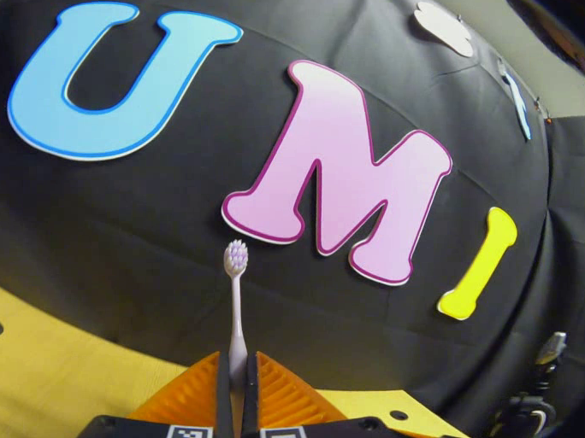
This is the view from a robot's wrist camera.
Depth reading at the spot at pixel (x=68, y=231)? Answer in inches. About 11.5 in from the camera.
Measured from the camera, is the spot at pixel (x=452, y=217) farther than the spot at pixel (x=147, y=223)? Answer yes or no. yes
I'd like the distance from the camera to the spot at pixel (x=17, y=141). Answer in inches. That's 9.1 in.
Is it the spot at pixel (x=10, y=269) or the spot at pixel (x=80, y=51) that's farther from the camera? The spot at pixel (x=10, y=269) sits farther back.
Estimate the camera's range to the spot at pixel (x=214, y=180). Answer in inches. Approximately 13.4 in.
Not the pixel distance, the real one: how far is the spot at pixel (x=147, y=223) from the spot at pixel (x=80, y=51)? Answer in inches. It's about 12.7 in.
